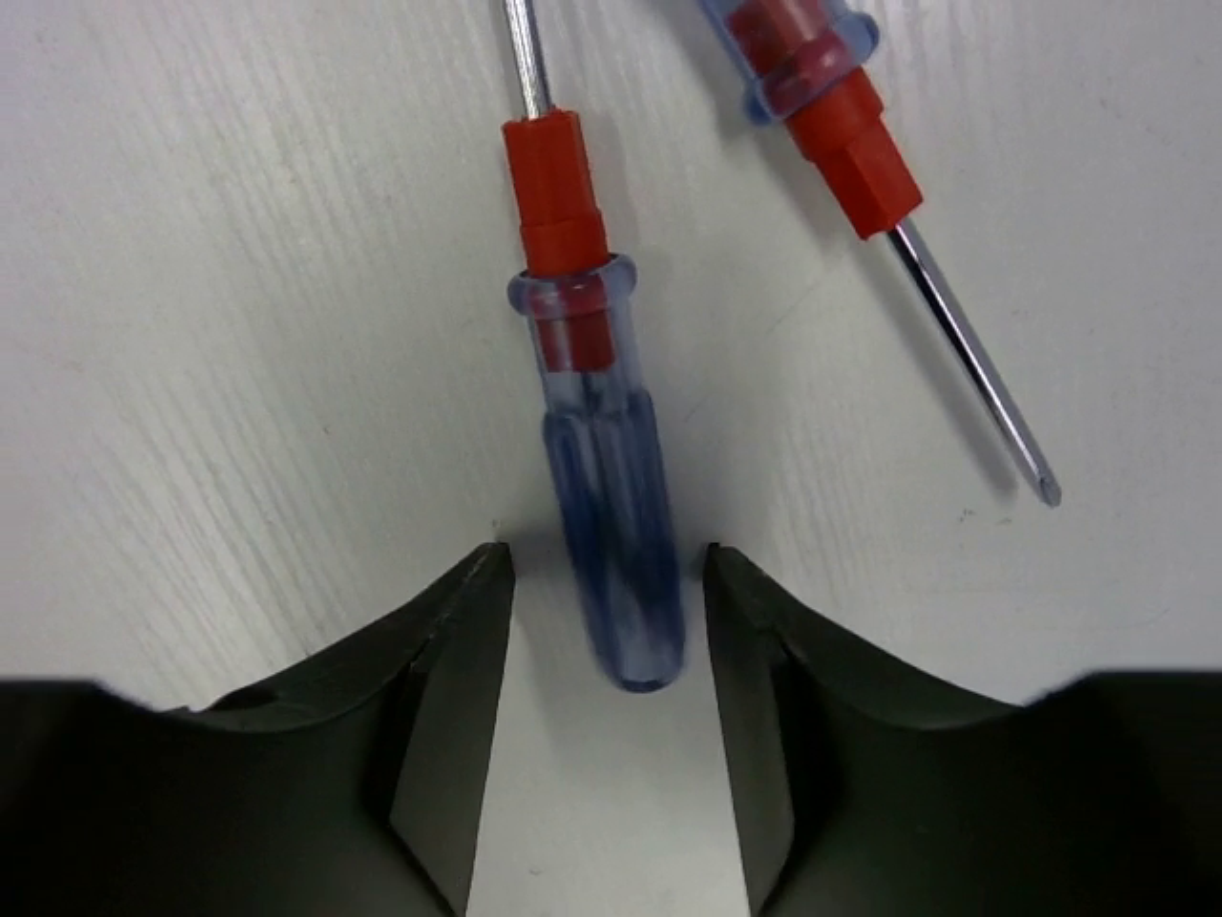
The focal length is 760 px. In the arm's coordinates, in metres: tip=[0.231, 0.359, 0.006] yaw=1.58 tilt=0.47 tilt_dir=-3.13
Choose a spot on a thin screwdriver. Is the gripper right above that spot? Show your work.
Thin screwdriver: pixel (799, 52)
Where the gripper would land: (604, 560)
Gap right in the picture: about 0.028 m
Gap up in the picture: about 0.088 m
Picture right, in the arm's axes = (cos(yaw), sin(yaw)) = (cos(1.58), sin(1.58)) = (-0.009, 1.000)
Picture up, in the arm's axes = (-sin(yaw), cos(yaw)) = (-1.000, -0.009)
Move = gap right * picture right + gap up * picture up = 0.028 * (-0.009, 1.000) + 0.088 * (-1.000, -0.009) = (-0.088, 0.027) m
Target = tip + move = (0.231, 0.359) + (-0.088, 0.027) = (0.143, 0.386) m
Distance to move = sqrt((-0.088)^2 + 0.027^2) = 0.092 m
Lined up (within 0.02 m)? 0.092 >= 0.02, so no
